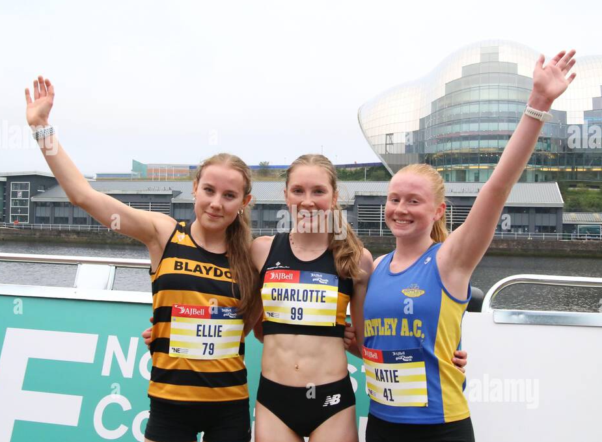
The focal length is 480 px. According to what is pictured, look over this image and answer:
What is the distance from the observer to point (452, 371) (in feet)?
6.02

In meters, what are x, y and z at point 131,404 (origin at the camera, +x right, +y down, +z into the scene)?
(-0.95, 1.03, 2.63)

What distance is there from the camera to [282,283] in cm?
201

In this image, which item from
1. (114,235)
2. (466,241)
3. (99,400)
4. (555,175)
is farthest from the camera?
(555,175)

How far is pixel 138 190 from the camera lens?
86.8ft

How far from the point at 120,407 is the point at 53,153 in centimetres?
144

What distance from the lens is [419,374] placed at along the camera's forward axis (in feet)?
5.93

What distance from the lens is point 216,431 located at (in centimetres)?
196

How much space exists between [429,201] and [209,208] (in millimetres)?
948

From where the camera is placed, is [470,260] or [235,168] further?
[235,168]

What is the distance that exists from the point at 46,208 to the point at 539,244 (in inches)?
1107

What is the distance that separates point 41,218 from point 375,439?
2727 cm

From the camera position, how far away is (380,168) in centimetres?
6131

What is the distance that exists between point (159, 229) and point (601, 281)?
2.28m

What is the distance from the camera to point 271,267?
6.81ft

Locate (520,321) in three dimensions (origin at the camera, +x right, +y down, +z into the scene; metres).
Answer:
(1.18, 0.54, 2.51)

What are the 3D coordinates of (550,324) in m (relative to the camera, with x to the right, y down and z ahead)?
(1.34, 0.55, 2.50)

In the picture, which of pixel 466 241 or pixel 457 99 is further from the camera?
pixel 457 99

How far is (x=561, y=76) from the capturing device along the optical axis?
1736 millimetres

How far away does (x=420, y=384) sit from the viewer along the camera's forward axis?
70.9 inches

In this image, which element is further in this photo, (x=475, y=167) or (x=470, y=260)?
(x=475, y=167)

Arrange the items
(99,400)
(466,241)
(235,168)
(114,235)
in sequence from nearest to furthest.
1. (466,241)
2. (235,168)
3. (99,400)
4. (114,235)

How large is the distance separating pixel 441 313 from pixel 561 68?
1.00 metres
